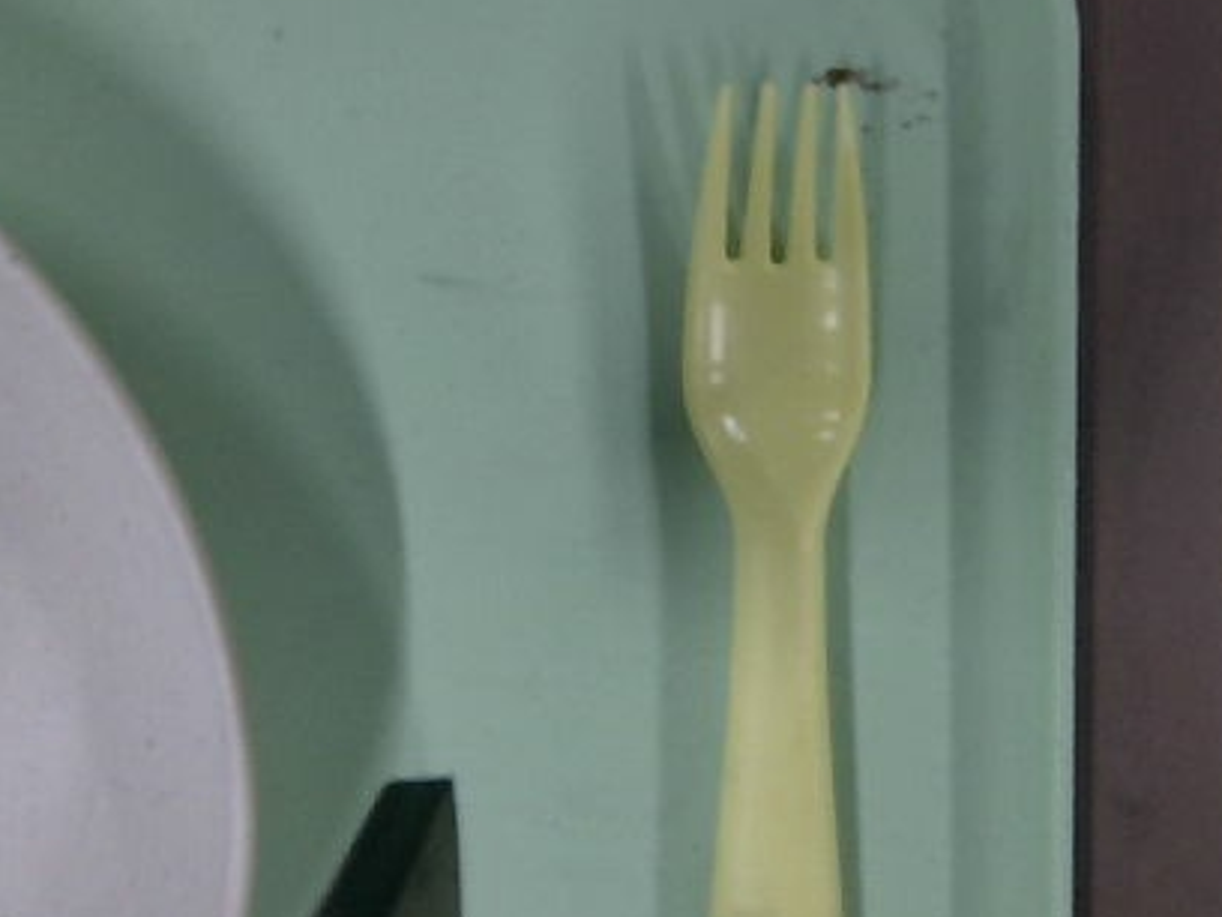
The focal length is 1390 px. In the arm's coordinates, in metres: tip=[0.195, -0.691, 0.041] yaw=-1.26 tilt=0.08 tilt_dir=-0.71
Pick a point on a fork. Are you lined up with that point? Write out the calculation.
Fork: at (777, 358)
Going straight down, the gripper lands at: (817, 716)
Error right in the image ≈ -0.004 m
Error up in the image ≈ 0.051 m
Image right, in the arm's axes = (cos(yaw), sin(yaw)) = (cos(-1.26), sin(-1.26)) = (0.306, -0.952)
Image up, in the arm's axes = (-sin(yaw), cos(yaw)) = (0.952, 0.306)
Move = error right * image right + error up * image up = -0.004 * (0.306, -0.952) + 0.051 * (0.952, 0.306) = (0.047, 0.019) m
Target = tip + move = (0.195, -0.691) + (0.047, 0.019) = (0.242, -0.672) m
Length of the move = sqrt(0.047^2 + 0.019^2) = 0.051 m
Lined up (within 0.02 m)? 0.051 >= 0.02, so no
